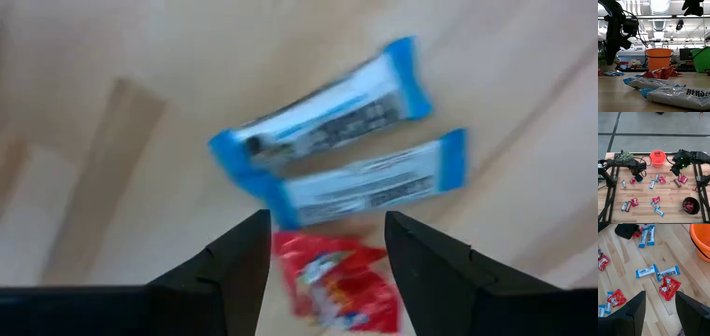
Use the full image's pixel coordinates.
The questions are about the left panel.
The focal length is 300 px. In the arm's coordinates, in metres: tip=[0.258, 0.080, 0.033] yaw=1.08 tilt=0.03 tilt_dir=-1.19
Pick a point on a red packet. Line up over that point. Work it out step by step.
Red packet: pixel (339, 286)
Where the gripper would land: (325, 189)
Error right in the image ≈ 0.008 m
Error up in the image ≈ -0.050 m
Image right, in the arm's axes = (cos(yaw), sin(yaw)) = (cos(1.08), sin(1.08)) = (0.471, 0.882)
Image up, in the arm's axes = (-sin(yaw), cos(yaw)) = (-0.882, 0.471)
Move = error right × image right + error up × image up = 0.008 × (0.471, 0.882) + (-0.050) × (-0.882, 0.471) = (0.048, -0.016) m
Target = tip + move = (0.258, 0.080) + (0.048, -0.016) = (0.306, 0.064) m
Length of the move = √(0.048² + (-0.016)²) = 0.051 m
Lined up to begin with (within 0.02 m)? 0.051 ≥ 0.02, so no
